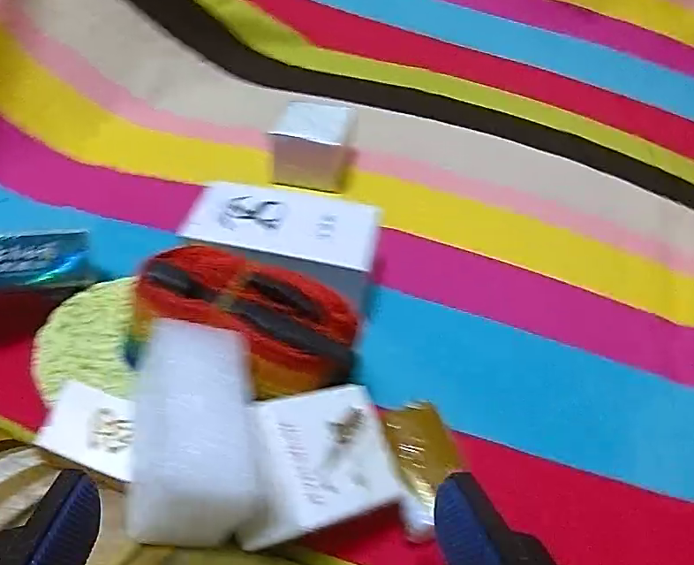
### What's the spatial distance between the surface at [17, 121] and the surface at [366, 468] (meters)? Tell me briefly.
About 0.311m.

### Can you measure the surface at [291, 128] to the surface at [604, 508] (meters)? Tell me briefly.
Somewhere around 0.246m.

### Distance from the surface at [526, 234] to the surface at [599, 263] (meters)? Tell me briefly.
About 0.047m.

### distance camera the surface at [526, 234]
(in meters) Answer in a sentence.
Its depth is about 0.306m.

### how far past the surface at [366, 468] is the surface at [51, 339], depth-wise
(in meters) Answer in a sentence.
The surface at [51, 339] sits 0.050m further back.

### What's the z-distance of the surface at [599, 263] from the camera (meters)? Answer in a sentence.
It's about 0.297m away.

